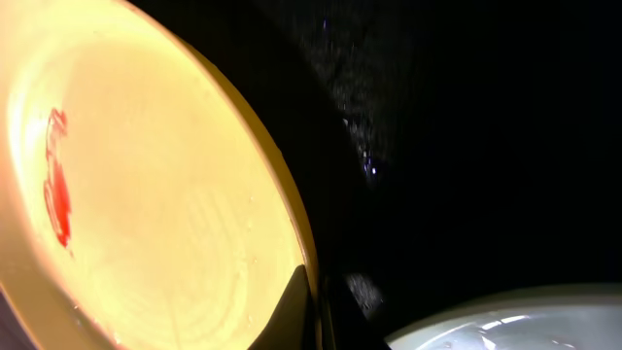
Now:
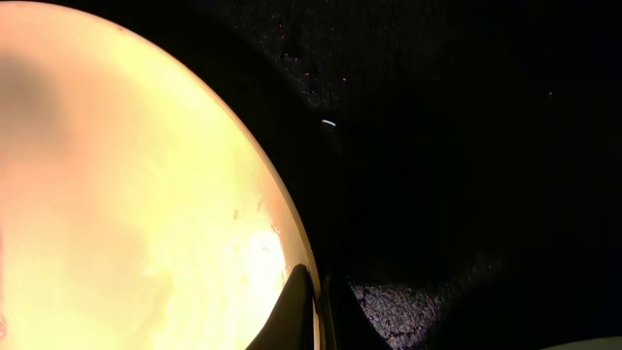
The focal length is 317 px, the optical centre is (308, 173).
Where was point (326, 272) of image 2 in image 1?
on the gripper
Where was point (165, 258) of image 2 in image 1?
[166, 234]
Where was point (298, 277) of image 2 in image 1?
on the gripper
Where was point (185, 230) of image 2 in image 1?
[174, 210]
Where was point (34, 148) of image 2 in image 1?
[63, 149]
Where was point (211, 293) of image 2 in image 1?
[203, 263]
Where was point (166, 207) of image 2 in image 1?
[157, 191]
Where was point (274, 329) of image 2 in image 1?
on the gripper
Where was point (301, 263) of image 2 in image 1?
on the gripper
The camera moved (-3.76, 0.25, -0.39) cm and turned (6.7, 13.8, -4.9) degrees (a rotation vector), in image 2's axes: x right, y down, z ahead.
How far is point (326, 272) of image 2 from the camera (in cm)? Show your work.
Same point in image 1: it moves with the camera, so can't triangulate
Depth by eye: about 9.9 cm
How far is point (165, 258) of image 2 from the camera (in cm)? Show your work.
Same point in image 1: (166, 234)
Lens distortion: small
With the camera's turn undone = (166, 234) rotated by (-6.7, -13.8, 4.9) degrees = (46, 268)
Parallax in x = 46 - 165 = -119 px
Pixels from centre = 46 - 308 = -262 px
Depth = (focal length * move right - pixels from centre * move ahead) / parallax = (317 * (-3.76) - (-262) * (-0.39)) / (-119) = (-1191.92 - 102.18) / (-119) = -1294.1 / (-119) = 10.9 cm
